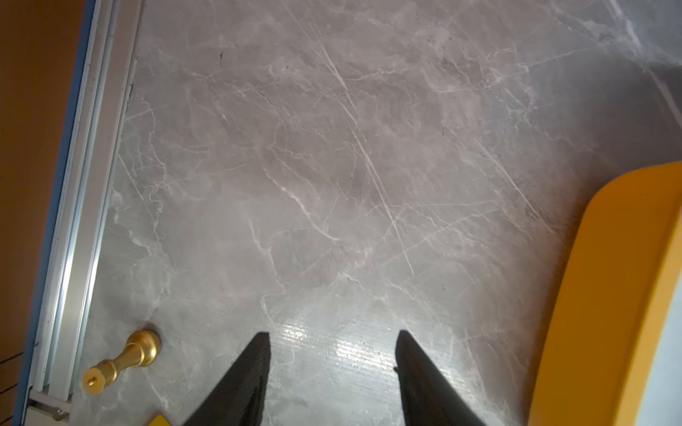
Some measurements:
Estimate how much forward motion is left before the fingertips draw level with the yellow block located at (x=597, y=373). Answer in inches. That'd be 0.7 inches.
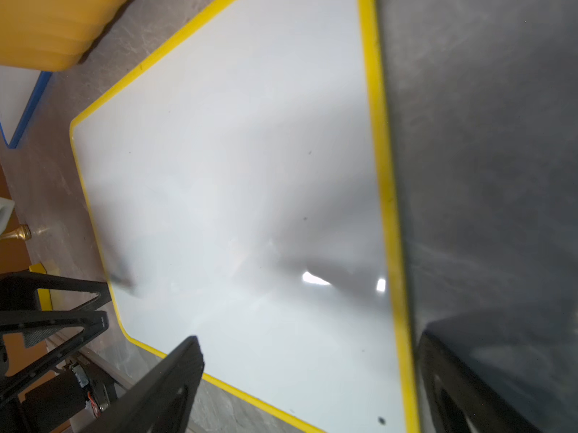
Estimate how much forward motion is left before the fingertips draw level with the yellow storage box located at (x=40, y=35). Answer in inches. That'd be 4.8 inches.
